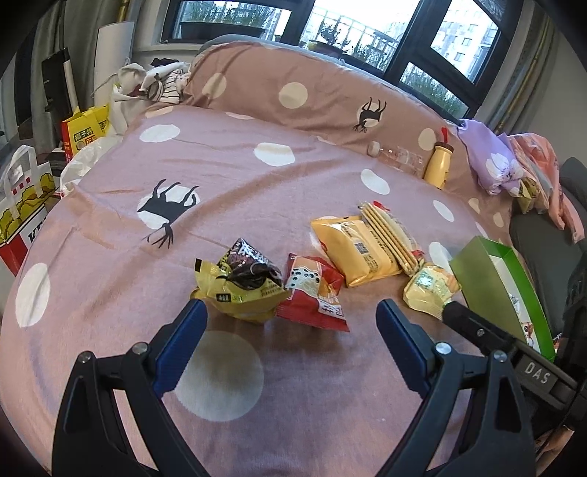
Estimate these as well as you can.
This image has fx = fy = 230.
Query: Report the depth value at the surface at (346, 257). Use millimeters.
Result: 222 mm
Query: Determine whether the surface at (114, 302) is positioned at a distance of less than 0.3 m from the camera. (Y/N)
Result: Y
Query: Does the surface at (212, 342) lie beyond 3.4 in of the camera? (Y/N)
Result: Y
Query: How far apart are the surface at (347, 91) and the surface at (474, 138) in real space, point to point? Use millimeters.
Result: 462 mm
